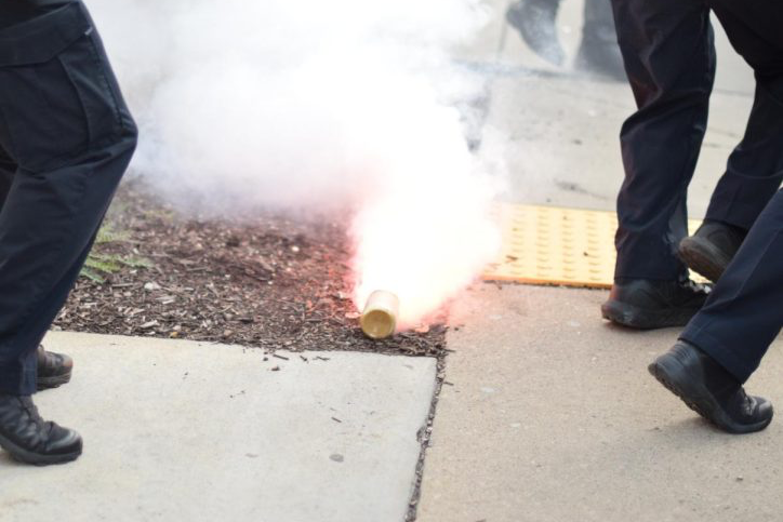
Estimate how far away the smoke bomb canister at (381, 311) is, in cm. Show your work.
Edges: (379, 289), (379, 339)
Real size ≈ 12.9 cm
Apparent size = 339 − 289 = 50 px
Focal length ≈ 1310 px
Distance from the camera = focal length × real size / apparent size = 1310 × 12.9 / 50 = 338.0 cm
